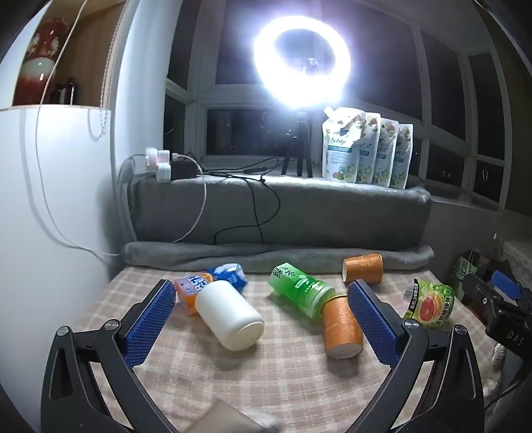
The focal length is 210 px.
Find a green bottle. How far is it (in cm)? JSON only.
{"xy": [300, 289], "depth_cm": 32.2}
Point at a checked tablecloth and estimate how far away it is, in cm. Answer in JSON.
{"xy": [272, 376], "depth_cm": 21.4}
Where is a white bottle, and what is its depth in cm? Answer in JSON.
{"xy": [229, 314], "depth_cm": 24.7}
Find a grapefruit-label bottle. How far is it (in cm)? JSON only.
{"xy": [430, 304], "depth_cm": 23.9}
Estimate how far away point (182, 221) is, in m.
0.453
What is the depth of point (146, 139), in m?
0.551
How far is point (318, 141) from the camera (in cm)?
106.5
